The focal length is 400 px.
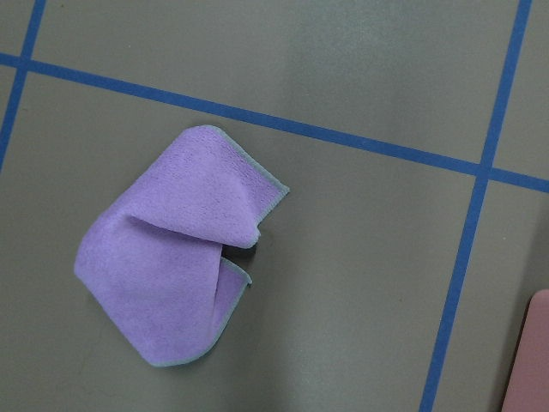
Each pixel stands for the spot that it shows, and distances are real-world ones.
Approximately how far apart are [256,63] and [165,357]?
0.249 metres

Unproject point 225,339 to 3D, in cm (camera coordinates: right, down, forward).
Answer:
(-4.2, 11.3, 33.1)

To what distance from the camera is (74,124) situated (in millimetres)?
341

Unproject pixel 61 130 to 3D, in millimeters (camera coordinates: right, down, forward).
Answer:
(-185, -64, 341)

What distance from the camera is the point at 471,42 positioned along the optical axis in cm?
32.5

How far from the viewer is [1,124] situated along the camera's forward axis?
0.344m

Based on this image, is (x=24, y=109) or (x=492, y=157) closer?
(x=492, y=157)

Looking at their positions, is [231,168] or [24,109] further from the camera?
[24,109]

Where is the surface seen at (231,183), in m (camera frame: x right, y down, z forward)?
(-0.035, -0.017, 0.316)

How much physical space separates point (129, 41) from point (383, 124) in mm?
228

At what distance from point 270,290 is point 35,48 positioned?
29.2 centimetres

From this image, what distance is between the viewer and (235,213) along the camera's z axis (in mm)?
305

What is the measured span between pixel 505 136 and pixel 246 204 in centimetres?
21.8

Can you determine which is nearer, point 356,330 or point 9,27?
point 356,330

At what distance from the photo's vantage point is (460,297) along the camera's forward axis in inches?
12.62

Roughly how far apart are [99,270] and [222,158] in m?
0.123

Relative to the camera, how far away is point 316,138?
330mm

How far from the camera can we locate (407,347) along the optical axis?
1.056ft

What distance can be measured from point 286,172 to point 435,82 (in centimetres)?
14.2

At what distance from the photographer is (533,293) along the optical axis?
31.7 centimetres

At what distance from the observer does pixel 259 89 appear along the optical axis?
1.095 ft
